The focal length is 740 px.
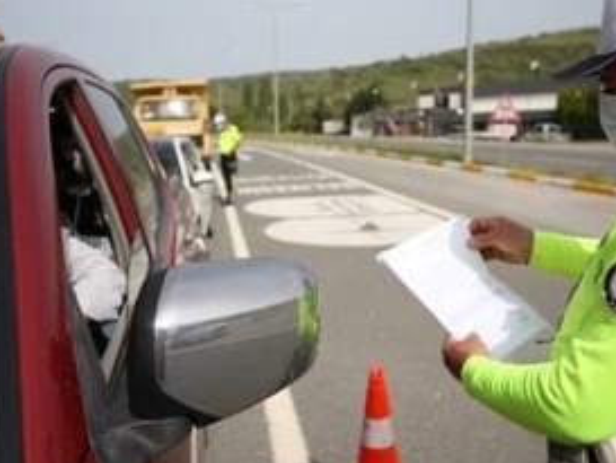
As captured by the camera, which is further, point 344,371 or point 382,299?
point 382,299

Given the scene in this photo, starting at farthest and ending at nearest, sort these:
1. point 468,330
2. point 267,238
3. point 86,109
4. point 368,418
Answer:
point 267,238 > point 368,418 > point 86,109 > point 468,330

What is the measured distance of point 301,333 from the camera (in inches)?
53.3

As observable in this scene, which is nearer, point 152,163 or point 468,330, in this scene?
point 468,330

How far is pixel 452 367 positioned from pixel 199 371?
2.18 ft

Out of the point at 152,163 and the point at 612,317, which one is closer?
the point at 612,317

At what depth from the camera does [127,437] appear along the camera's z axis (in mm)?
1222

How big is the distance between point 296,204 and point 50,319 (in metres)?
13.3

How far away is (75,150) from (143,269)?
856 millimetres

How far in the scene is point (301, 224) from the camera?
11457 millimetres

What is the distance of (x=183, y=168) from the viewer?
8.24m

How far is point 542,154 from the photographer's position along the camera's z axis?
119 ft

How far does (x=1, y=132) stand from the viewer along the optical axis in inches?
54.1

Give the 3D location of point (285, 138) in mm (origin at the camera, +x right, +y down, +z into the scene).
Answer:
(-2213, -8842, 71382)

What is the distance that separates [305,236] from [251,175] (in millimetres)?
13643

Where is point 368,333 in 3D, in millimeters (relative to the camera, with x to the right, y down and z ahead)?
(470, 792, 5772)

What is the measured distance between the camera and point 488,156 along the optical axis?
111ft

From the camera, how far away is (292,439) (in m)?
3.90

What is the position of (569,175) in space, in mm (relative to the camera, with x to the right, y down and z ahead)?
(6894, -1479, 19782)

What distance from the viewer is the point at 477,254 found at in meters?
2.04

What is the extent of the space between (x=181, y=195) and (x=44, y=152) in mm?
3049

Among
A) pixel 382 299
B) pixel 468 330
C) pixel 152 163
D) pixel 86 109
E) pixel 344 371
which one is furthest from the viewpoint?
pixel 382 299

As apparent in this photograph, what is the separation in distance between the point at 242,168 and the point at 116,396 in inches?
1039
